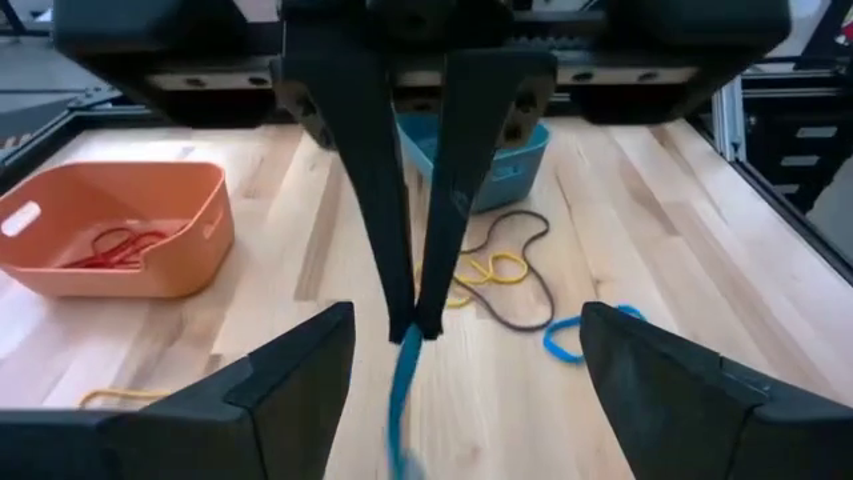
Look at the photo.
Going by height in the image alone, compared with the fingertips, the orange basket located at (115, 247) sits higher.
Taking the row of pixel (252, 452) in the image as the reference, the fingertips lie above it.
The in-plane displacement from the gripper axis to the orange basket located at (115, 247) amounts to 10.5 inches to the left and 2.6 inches down.
